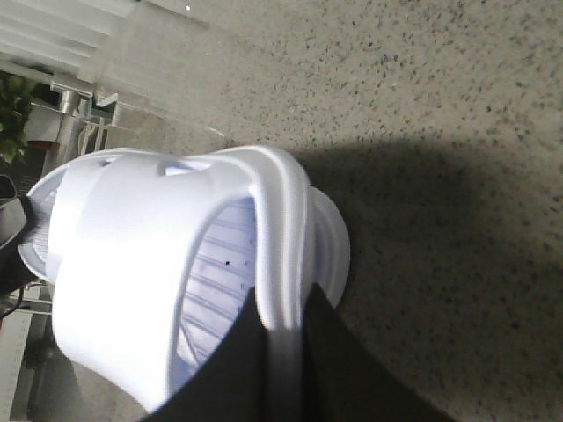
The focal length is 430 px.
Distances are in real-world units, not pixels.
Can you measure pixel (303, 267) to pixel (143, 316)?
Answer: 55 mm
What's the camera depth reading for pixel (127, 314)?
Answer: 131 mm
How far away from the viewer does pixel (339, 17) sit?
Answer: 265 mm
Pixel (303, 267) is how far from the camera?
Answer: 102 mm
